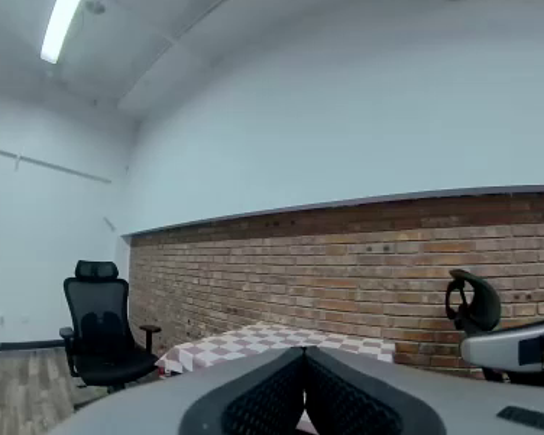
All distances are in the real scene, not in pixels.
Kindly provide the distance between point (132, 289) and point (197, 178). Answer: 1.90 m
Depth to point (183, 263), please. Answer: 1.91 m
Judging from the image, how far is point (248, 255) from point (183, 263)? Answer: 0.80 m
